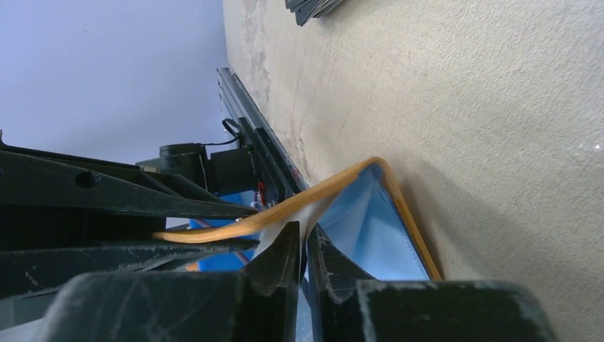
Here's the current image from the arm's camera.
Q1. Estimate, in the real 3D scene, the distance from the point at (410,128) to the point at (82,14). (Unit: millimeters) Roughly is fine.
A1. 591 millimetres

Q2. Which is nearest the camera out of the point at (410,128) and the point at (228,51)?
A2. the point at (410,128)

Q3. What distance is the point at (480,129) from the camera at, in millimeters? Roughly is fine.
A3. 114 millimetres

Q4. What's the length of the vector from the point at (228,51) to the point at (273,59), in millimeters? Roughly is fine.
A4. 259 millimetres

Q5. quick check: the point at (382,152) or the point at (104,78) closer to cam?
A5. the point at (382,152)

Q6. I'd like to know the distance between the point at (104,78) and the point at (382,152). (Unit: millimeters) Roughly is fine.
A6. 588 millimetres

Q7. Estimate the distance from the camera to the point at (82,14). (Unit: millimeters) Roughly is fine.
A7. 496 millimetres

